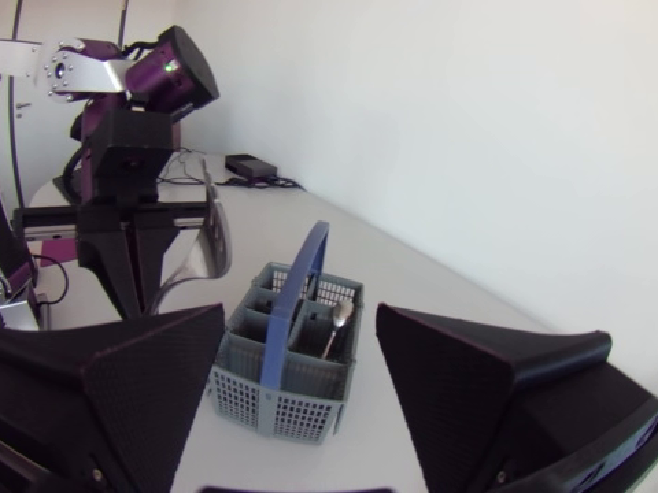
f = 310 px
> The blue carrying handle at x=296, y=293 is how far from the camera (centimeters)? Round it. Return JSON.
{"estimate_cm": 26}
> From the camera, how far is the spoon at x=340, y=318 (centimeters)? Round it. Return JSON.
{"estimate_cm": 41}
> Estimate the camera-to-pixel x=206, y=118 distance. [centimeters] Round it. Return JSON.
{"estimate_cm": 170}
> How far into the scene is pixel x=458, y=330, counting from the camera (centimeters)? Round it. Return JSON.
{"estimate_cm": 7}
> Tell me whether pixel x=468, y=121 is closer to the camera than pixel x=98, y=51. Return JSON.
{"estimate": false}
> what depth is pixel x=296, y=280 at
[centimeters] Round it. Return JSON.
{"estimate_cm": 28}
